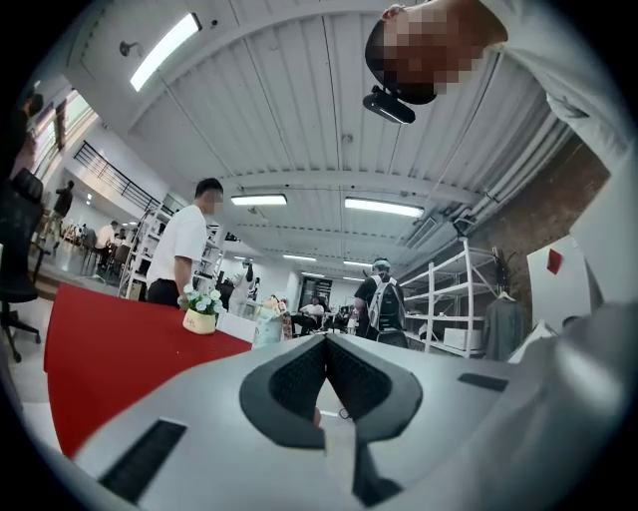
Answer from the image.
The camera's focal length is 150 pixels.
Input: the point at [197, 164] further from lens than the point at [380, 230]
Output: no
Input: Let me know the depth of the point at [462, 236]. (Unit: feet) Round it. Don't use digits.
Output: six feet
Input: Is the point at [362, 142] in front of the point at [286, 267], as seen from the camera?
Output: yes
